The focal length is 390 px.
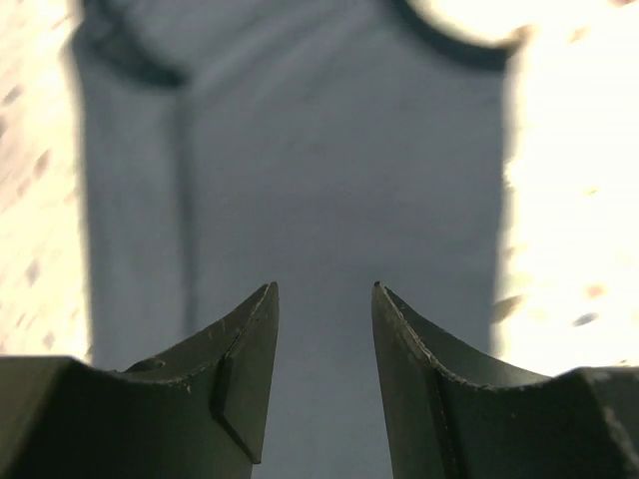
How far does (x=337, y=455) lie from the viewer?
0.316 m

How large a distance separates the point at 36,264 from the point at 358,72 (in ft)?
1.271

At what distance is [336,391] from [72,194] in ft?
1.043

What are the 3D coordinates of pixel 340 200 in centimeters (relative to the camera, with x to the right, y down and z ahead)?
(1.0, -3.4, 29.3)

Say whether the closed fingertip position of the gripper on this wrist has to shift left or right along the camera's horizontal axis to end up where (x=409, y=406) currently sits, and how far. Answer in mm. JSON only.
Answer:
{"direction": "right", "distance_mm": 19}

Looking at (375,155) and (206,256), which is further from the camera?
(206,256)

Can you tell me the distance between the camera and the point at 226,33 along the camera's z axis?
1.017ft

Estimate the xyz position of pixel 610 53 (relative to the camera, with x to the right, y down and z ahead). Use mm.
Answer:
(166, -113, 228)

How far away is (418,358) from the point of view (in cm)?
7.9

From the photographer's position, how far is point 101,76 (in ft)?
1.172

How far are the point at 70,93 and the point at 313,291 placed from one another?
30.5 cm

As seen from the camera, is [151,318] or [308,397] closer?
[308,397]

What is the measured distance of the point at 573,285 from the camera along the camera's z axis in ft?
0.811

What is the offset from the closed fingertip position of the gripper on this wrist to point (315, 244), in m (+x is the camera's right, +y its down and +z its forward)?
(-0.008, -0.018, 0.154)

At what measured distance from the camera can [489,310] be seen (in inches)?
10.47

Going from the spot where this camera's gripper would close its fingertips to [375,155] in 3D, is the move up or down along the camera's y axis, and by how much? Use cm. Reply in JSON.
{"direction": "up", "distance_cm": 8.3}

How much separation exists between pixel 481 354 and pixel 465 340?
0.207 m

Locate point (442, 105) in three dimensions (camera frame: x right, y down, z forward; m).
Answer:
(0.077, -0.094, 0.262)

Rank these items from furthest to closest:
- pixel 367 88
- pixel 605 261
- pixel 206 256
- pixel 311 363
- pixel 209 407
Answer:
pixel 206 256 → pixel 311 363 → pixel 367 88 → pixel 605 261 → pixel 209 407

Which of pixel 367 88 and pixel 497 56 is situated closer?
pixel 497 56

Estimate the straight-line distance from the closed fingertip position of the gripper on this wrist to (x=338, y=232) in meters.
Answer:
0.150

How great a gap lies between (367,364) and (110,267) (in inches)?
10.36

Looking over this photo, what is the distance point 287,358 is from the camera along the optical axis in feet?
1.059

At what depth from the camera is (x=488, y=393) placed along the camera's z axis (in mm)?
44

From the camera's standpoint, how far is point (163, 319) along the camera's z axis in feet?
1.189

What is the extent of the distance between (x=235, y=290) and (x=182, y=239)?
0.067 metres

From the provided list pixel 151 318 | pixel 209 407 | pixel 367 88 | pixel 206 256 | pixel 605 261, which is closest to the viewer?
pixel 209 407
